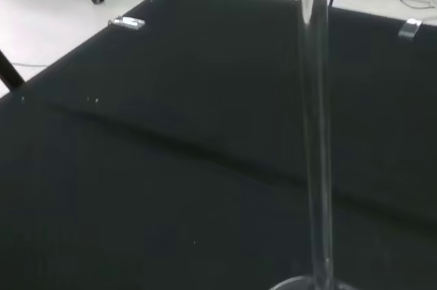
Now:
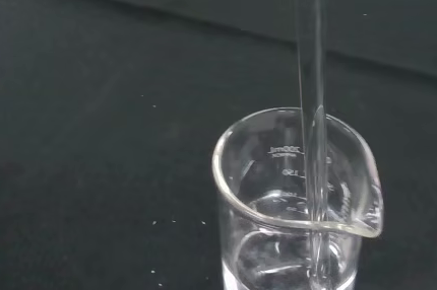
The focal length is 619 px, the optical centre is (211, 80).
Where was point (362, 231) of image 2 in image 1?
out of view
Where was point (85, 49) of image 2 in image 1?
[136, 182]
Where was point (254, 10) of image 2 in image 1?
[289, 150]
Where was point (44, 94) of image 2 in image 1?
[98, 227]
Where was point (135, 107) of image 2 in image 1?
[179, 245]
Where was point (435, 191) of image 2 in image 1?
out of view
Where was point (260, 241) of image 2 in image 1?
out of view
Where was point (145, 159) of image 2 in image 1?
out of view
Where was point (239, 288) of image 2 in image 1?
out of view
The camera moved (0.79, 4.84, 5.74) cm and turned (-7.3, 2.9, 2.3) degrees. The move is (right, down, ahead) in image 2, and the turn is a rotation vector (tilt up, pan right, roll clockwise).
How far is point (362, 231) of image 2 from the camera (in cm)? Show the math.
Match in image 1: out of view, so can't triangulate
Depth by eye: about 23.9 cm
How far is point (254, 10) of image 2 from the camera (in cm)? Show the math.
Match in image 1: (289, 150)
Lens distortion: small
Without the rotation = (289, 150) rotated by (7.3, -2.9, -2.3) degrees = (258, 68)
Shift in y = 68 - 10 = 58 px
Pixels from centre = 68 - 80 = -12 px
Depth = (focal length * move down - pixels from centre * move ahead) / shift = (619 * 4.84 - (-12) * 5.74) / 58 = (2995.96 - (-68.88)) / 58 = 3064.84 / 58 = 52.8 cm
